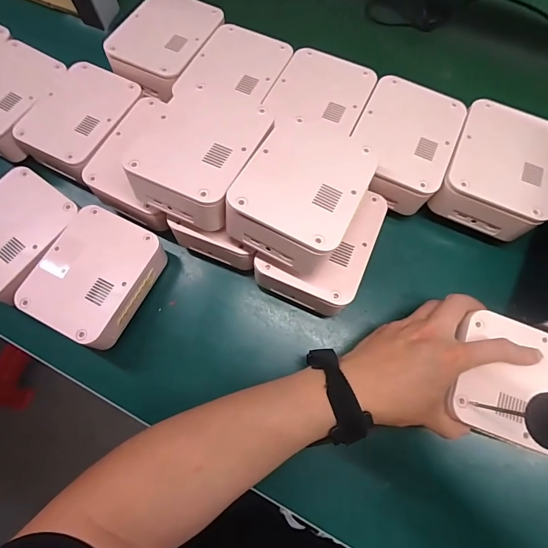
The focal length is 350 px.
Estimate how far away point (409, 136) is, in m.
0.349
